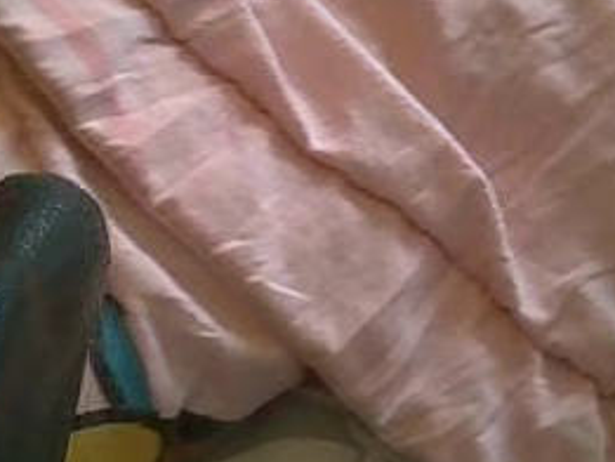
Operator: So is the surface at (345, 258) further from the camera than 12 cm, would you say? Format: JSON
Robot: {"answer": true}
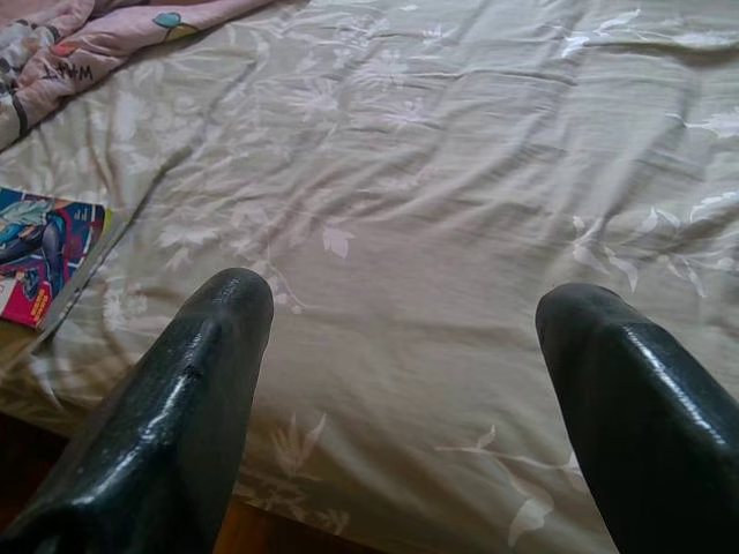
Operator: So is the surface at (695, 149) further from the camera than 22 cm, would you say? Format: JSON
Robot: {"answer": true}
